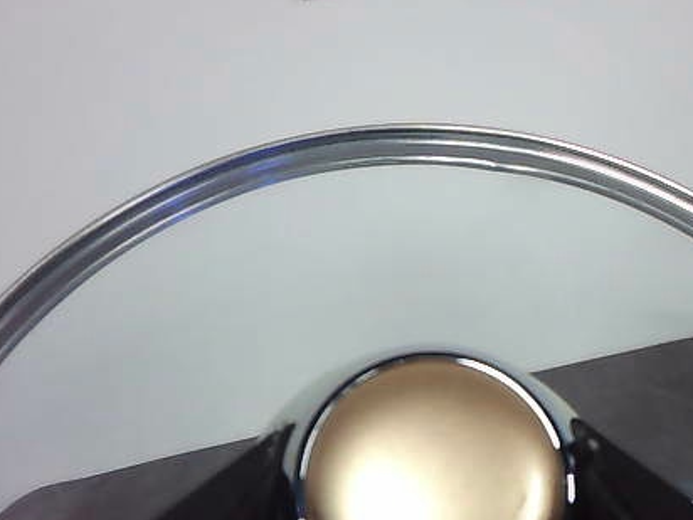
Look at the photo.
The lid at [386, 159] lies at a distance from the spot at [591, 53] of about 21.9 inches.
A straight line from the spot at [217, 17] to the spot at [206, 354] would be 13.5 inches long.
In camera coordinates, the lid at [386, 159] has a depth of 11.0 inches.
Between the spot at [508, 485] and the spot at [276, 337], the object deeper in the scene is the spot at [276, 337].
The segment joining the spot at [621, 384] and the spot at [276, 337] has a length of 15.0 inches.
